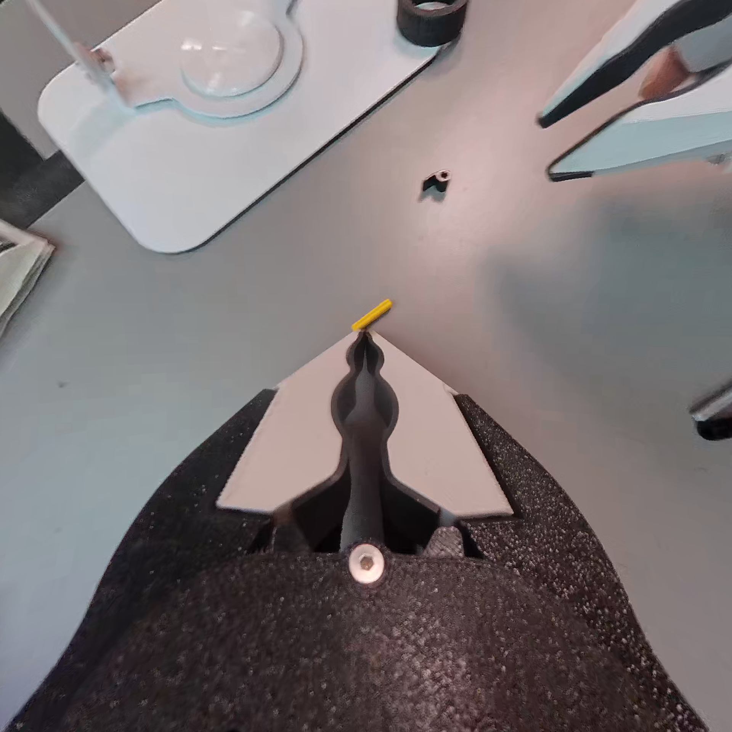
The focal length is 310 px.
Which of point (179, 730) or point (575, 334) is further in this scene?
point (575, 334)

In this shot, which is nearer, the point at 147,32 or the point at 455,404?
the point at 455,404

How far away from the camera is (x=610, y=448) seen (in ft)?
0.449

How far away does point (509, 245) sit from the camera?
160 millimetres

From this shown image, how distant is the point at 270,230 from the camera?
6.78 inches

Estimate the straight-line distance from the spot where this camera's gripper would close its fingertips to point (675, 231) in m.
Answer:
0.165

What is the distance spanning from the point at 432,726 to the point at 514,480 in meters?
0.046

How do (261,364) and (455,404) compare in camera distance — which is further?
(261,364)

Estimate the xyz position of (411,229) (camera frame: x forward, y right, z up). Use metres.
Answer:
(0.166, 0.024, 0.074)

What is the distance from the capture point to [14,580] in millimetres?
143

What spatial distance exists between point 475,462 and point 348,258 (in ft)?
0.418

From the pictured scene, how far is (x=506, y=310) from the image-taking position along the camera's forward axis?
0.153m

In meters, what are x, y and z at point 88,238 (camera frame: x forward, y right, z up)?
(0.179, -0.162, 0.075)

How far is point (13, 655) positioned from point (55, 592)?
2.9 cm

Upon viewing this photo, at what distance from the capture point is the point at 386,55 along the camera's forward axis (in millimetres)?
186

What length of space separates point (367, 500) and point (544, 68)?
0.856 feet

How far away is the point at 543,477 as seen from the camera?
0.071 metres

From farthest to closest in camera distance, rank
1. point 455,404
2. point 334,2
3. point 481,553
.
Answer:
point 334,2
point 455,404
point 481,553

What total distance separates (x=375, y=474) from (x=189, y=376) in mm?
107

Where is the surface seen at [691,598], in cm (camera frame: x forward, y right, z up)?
(12.3, 13.0, -9.3)

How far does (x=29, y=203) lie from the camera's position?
7.37 inches

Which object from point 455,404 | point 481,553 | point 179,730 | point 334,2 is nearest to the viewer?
point 179,730

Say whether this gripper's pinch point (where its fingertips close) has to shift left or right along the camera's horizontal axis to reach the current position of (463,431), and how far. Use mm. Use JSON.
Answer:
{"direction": "right", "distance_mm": 26}

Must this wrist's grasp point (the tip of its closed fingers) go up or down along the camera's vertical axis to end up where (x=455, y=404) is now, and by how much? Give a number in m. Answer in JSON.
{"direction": "down", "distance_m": 0.026}

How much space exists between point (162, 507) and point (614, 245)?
212mm

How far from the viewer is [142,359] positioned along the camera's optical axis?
0.162 m

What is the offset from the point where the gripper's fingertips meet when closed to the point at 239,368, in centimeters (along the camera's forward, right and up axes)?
(0.5, -6.5, -1.6)
